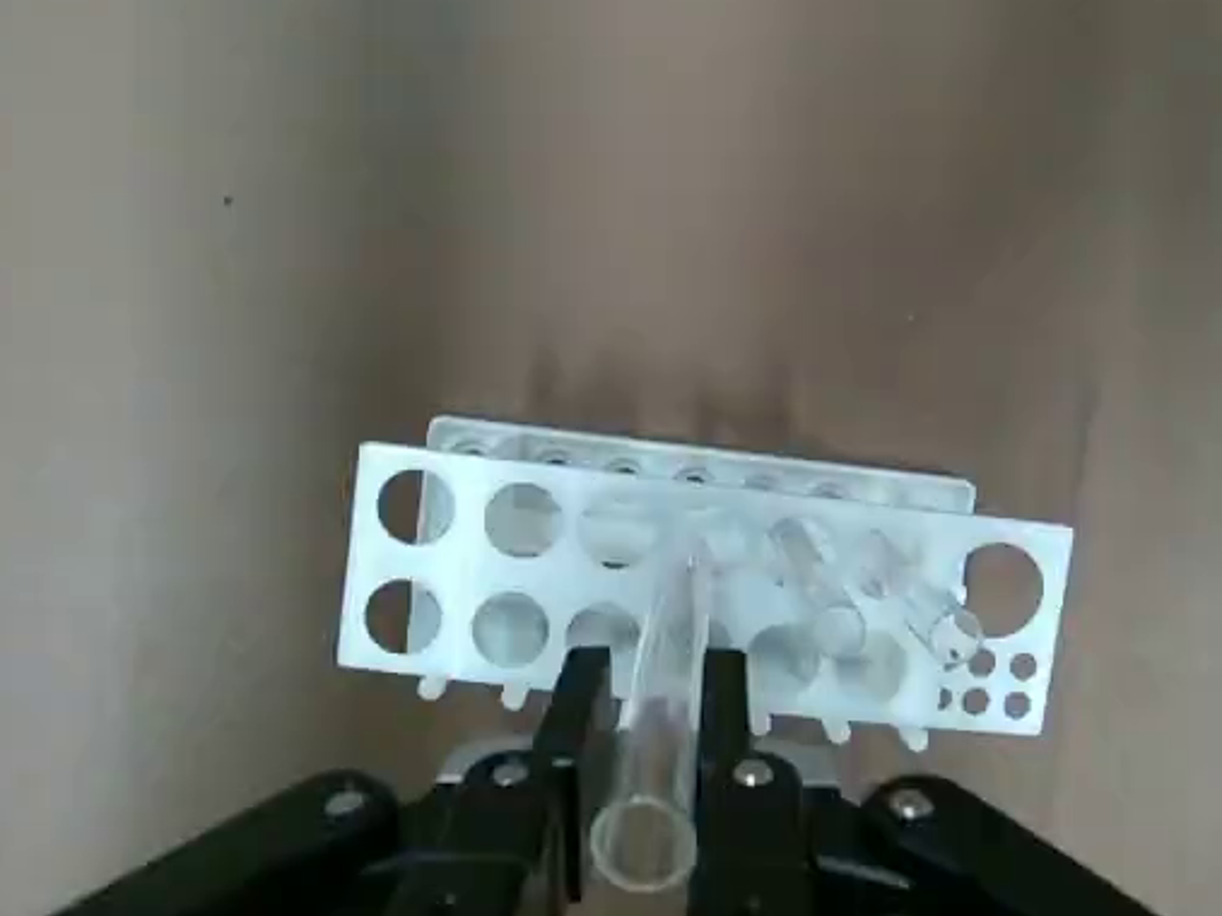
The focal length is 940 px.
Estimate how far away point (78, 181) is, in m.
0.358
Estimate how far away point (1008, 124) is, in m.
0.379
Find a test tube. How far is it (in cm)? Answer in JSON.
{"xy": [837, 630], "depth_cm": 29.1}
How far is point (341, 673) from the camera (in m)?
0.378
